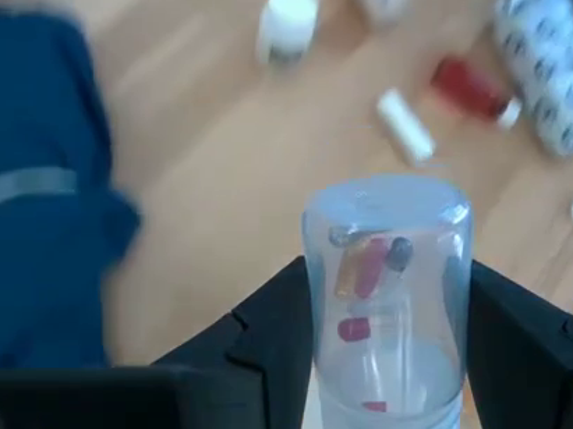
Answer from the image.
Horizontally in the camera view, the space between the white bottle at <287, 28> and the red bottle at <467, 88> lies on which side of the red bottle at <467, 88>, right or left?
left
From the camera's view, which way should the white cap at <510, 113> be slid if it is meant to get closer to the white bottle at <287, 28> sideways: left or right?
left
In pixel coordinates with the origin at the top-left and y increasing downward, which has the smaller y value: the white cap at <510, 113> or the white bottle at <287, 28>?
the white bottle
